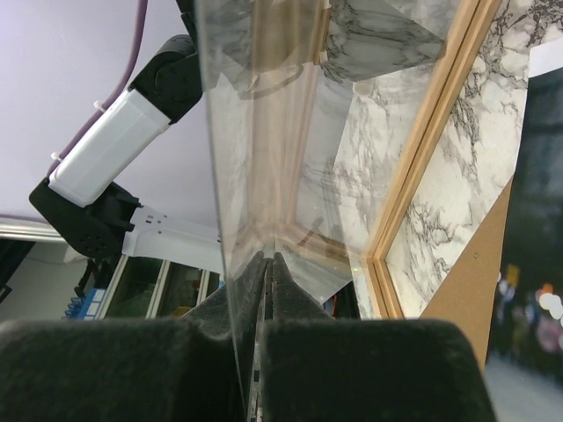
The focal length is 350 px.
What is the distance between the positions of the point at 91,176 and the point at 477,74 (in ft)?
1.349

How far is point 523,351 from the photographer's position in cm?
19.3

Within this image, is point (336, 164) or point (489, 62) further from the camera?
point (336, 164)

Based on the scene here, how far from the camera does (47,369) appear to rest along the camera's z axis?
31 millimetres

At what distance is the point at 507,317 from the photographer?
207 millimetres

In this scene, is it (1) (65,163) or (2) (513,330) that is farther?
(1) (65,163)

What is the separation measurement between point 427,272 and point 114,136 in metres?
0.352

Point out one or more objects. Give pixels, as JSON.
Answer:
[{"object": "clear pane", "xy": [265, 132]}]

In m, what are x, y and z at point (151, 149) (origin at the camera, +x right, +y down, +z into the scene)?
(-0.283, -0.138, 0.735)

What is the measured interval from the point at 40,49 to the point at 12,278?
92.01 inches

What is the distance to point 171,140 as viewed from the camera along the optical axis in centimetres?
72.3

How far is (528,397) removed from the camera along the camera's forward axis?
0.187 m

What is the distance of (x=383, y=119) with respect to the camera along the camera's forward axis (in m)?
0.442

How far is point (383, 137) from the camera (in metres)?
0.438

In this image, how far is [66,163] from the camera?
397 mm

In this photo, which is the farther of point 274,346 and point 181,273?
point 181,273

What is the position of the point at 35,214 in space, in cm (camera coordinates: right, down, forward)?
(-61.5, 0.4, 84.2)

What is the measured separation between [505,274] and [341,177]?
378mm
